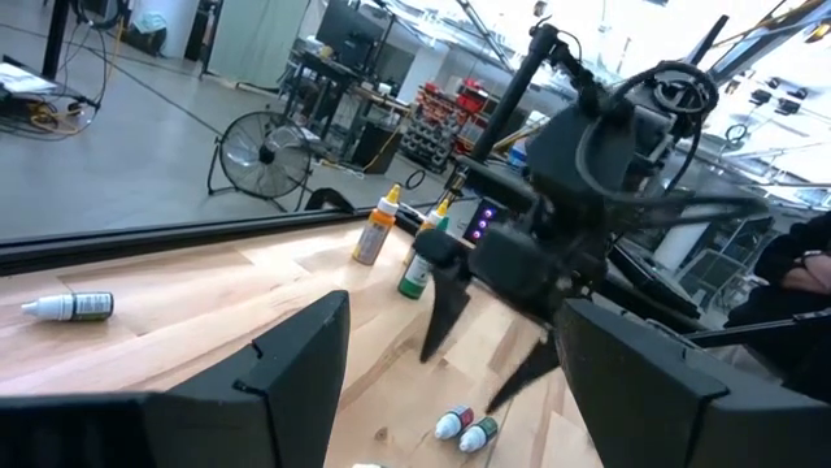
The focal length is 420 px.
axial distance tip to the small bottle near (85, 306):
0.169 m.
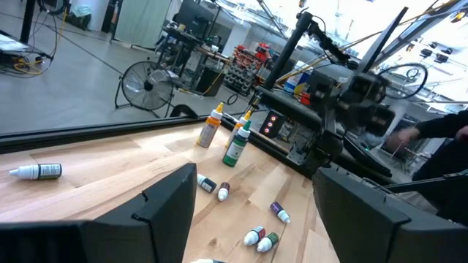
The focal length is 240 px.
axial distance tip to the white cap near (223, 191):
0.279 m.
